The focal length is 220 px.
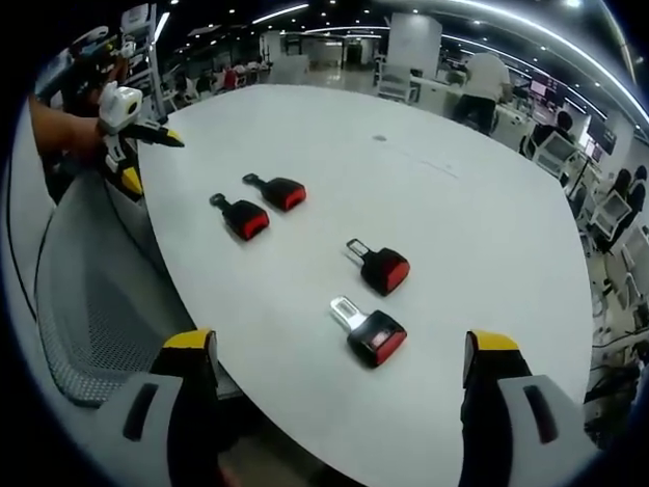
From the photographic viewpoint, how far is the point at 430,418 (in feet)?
0.54

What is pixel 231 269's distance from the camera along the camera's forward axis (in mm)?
295

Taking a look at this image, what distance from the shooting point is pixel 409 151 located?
60.1 cm

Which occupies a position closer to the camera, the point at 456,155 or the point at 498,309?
the point at 498,309

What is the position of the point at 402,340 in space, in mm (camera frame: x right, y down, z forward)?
(86, 108, 218)

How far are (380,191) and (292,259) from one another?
0.789 ft

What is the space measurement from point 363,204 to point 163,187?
494mm

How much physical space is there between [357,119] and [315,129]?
221 millimetres

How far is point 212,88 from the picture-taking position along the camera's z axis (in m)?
2.62

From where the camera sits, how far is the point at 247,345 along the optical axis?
22.4 centimetres

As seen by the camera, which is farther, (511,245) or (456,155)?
(456,155)

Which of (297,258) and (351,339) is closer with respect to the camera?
(351,339)

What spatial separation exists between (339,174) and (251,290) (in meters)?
0.32

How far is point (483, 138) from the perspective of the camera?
82.5cm

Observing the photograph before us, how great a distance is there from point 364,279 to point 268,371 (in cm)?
16.7

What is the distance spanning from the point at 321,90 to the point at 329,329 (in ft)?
4.56

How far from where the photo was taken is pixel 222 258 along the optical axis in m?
0.31

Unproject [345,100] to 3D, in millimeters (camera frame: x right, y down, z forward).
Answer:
(104, -760, 988)

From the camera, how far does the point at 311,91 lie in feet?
3.63

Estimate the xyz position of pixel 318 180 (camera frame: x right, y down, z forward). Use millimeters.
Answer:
(-14, -134, 453)

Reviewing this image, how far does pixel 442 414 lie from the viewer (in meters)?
0.16

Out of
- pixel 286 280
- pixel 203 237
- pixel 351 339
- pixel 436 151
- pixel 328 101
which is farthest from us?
pixel 328 101

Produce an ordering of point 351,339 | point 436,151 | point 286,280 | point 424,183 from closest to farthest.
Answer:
point 351,339 → point 286,280 → point 424,183 → point 436,151
